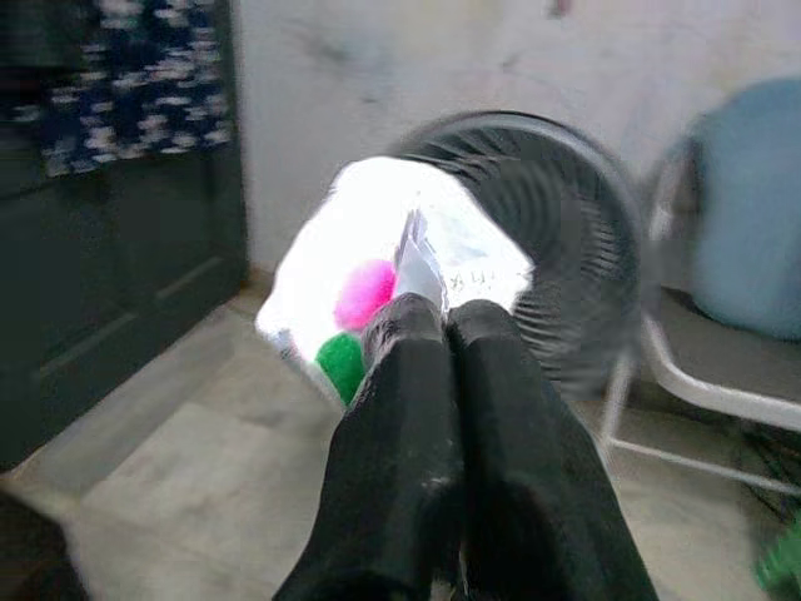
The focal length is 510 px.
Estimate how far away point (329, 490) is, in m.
0.06
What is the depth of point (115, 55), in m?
0.86
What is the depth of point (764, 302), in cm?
89.9
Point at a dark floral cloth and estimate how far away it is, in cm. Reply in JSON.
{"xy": [145, 94], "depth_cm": 92.7}
